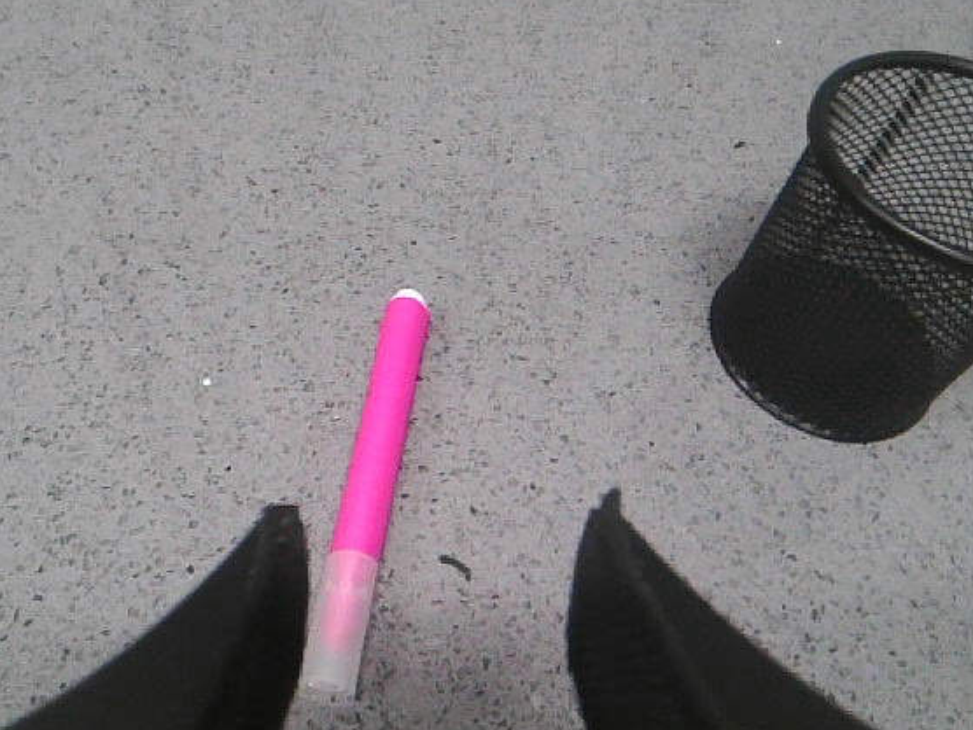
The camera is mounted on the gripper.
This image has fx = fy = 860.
L/R offset from the fingertips to the bin at 865,268 (mm; positive means right): 119
L/R offset from the fingertips to the pen at 378,478 (mm; positive means right): -18
approach-axis distance from the jaw tips to the bin at 865,268 (mm): 134
fingertips to the pen at 378,478 along approach axis (mm): 127
